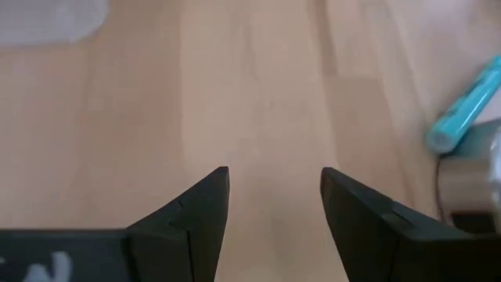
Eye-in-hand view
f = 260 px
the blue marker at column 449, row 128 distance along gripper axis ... 0.08 m
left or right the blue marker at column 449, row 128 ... right
